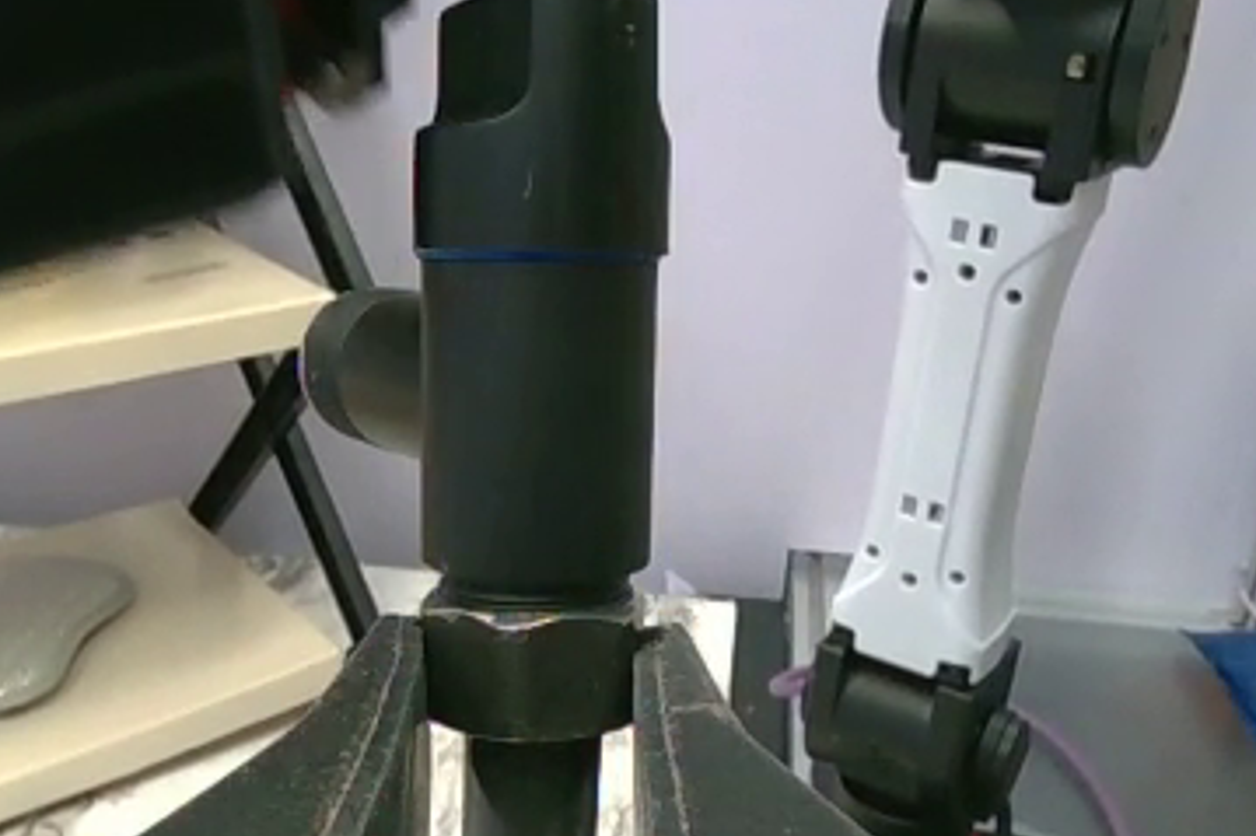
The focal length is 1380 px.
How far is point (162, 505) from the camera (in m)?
0.892
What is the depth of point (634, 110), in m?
0.127
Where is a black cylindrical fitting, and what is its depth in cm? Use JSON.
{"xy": [544, 162], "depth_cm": 12.4}
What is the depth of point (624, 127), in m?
0.126
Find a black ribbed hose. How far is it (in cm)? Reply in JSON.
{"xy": [530, 802], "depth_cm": 14.0}
